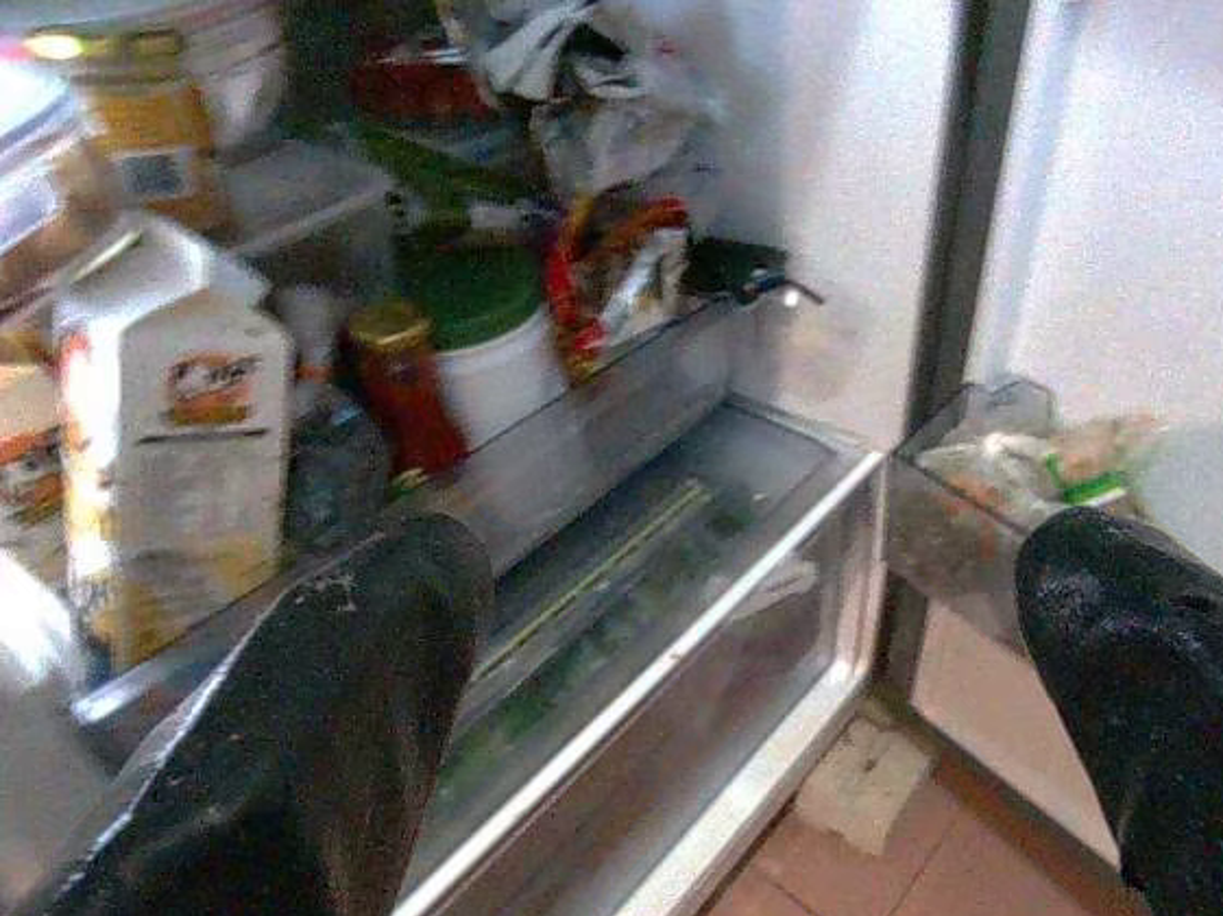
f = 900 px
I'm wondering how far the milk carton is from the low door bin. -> Around 41.1 centimetres, point to point.
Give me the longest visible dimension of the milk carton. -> Roughly 18.4 centimetres at its longest.
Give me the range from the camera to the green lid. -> Somewhere near 50.5 centimetres.
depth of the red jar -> About 47.4 centimetres.
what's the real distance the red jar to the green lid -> Estimated: 7.6 centimetres.
